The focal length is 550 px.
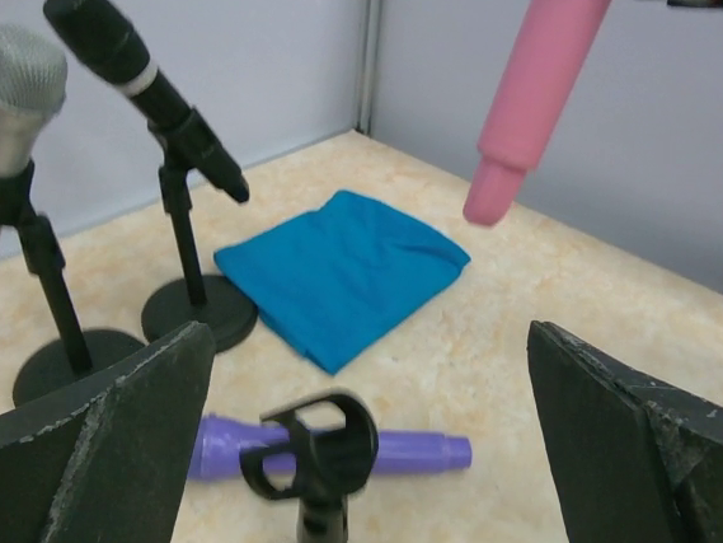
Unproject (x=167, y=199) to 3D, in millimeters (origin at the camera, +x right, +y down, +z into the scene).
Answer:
(-165, -61, 467)

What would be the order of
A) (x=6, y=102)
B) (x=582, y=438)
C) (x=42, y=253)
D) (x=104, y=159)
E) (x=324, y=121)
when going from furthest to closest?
(x=324, y=121) > (x=104, y=159) > (x=42, y=253) > (x=6, y=102) > (x=582, y=438)

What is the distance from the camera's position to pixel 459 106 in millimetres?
879

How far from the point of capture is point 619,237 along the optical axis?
78.7 cm

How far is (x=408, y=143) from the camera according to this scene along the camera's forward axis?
3.226 ft

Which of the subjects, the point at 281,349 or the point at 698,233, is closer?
the point at 281,349

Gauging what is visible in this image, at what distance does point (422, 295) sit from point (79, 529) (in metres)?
0.528

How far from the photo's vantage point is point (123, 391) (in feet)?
0.320

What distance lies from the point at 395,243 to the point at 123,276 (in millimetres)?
309

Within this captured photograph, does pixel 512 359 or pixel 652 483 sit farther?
pixel 512 359

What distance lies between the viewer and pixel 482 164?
26.8cm

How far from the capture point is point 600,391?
0.339ft

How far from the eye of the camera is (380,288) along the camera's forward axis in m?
0.593

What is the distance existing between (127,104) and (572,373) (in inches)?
27.31

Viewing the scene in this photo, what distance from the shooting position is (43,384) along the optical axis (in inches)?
18.08

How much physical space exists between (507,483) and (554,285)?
0.286 meters

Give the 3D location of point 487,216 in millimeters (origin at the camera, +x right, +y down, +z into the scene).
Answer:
(63, -28, 276)

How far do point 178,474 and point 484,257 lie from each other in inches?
23.76

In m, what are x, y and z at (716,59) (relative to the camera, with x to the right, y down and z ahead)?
(0.409, -0.245, 0.618)

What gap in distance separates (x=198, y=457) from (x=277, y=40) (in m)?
0.624

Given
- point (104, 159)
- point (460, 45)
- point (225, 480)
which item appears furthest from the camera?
point (460, 45)

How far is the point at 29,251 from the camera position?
0.391m

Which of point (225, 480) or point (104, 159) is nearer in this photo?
point (225, 480)
